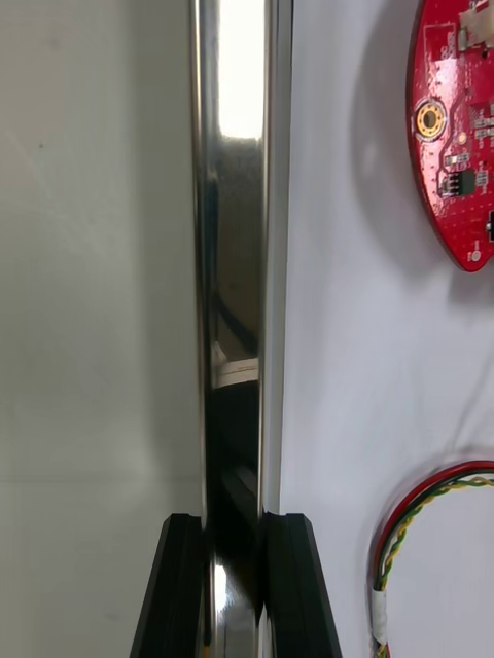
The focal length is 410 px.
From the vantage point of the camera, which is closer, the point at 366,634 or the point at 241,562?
the point at 241,562

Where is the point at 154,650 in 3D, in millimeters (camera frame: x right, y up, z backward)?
(-13, -49, -61)

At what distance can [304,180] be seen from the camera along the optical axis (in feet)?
0.381

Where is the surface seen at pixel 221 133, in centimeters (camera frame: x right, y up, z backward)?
(-0.3, 3.0, -6.3)

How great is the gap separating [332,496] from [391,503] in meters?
0.023

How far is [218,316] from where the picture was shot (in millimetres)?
71

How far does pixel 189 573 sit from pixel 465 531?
0.411 ft

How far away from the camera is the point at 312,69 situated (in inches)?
4.30

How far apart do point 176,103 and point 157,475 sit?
11.3 centimetres

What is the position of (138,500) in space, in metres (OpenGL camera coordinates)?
(-0.034, -0.058, -0.136)

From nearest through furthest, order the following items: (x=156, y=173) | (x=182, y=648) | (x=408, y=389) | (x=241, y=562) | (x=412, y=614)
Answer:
(x=182, y=648), (x=241, y=562), (x=156, y=173), (x=408, y=389), (x=412, y=614)

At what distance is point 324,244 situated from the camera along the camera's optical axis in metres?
0.121

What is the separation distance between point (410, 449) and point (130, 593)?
0.370 feet

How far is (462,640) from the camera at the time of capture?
0.168 m

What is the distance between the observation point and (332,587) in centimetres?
15.3

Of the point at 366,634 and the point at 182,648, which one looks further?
the point at 366,634

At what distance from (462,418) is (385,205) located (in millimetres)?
80

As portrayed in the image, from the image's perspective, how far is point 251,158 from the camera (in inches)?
2.51

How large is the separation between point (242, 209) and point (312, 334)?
6.9 centimetres

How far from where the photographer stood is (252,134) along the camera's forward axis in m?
0.063

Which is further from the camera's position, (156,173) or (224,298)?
(156,173)

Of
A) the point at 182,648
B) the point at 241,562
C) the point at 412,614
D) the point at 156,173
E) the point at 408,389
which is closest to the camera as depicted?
the point at 182,648

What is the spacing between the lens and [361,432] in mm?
138
